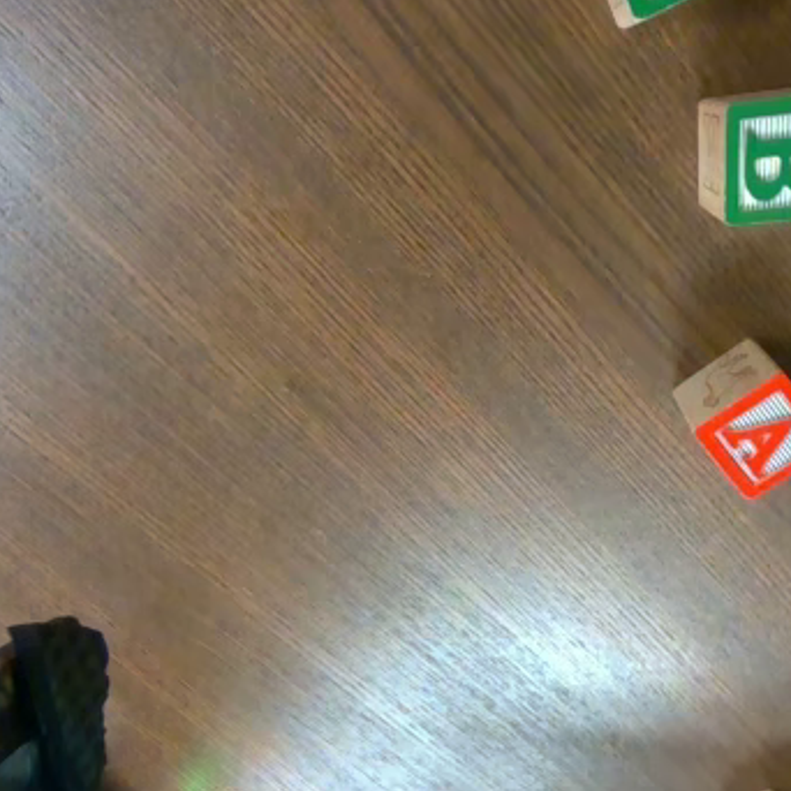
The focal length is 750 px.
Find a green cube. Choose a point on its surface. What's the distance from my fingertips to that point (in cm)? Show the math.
Where the fingertips would meet: at (468, 656), depth ≈ 9.5 cm
Green cube: at (775, 135), depth ≈ 18.3 cm
Ahead = object depth − fingertip depth = 18.3 − 9.5 = 8.8 cm
Right of the fingertips ≈ 7.5 cm
Down from the fingertips ≈ -9.6 cm
Total distance = √(ahead² + right² + down²) = √(8.8² + 7.5² + (-9.6)²) = 15.0 cm
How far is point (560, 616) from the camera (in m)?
0.280
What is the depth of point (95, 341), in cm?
24.7
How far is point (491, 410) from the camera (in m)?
0.249
